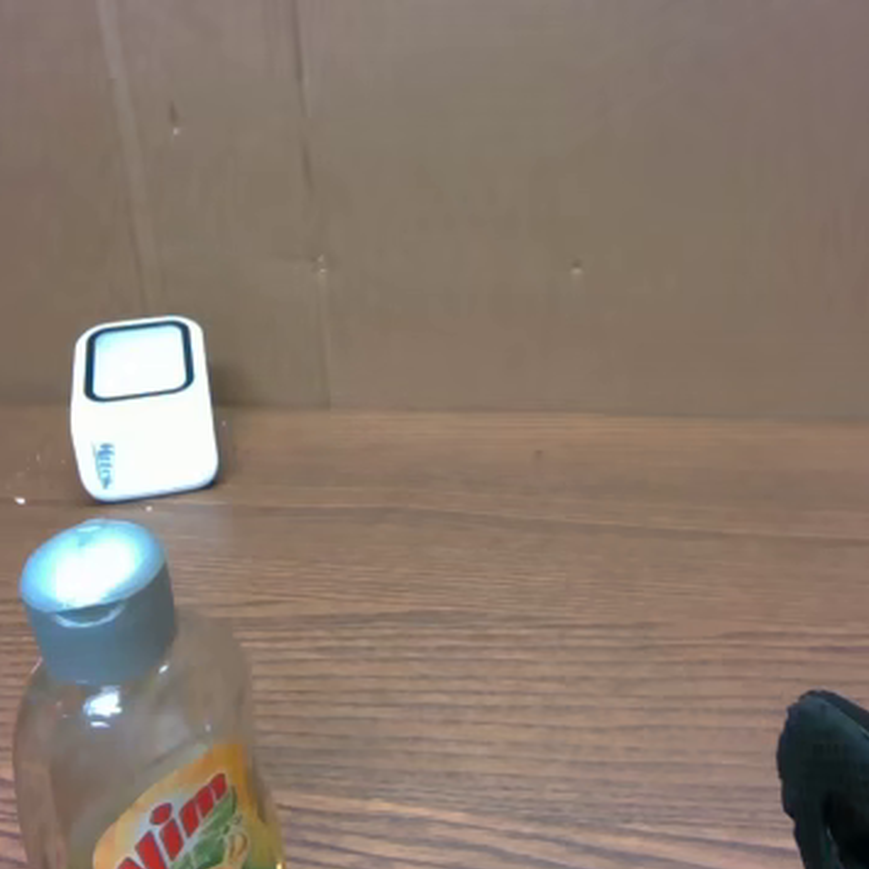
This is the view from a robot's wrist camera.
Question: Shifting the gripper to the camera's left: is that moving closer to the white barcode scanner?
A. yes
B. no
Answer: A.

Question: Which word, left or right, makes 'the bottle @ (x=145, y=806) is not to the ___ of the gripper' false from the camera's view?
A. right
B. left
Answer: B.

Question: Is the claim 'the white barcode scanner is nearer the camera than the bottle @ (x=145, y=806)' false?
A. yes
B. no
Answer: A.

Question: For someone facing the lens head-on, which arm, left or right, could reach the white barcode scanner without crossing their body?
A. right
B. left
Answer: A.

